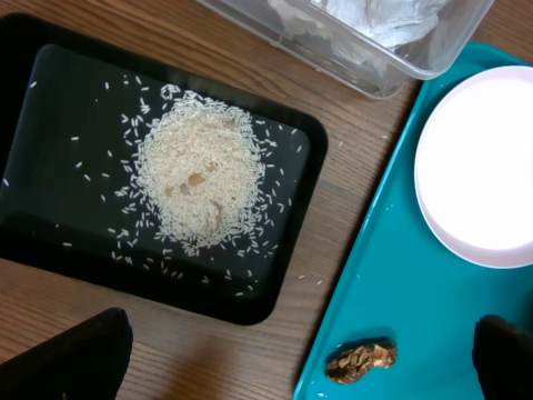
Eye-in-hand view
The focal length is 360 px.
Along the camera's viewing axis, the black tray at column 16, row 220 is 31.5 centimetres out.
To line up with the black tray at column 16, row 220, the gripper must shift left.
From the look of it, the teal tray at column 412, row 296 is 35.6 centimetres from the camera.
Relative to the gripper, the teal tray at column 412, row 296 is on the right.
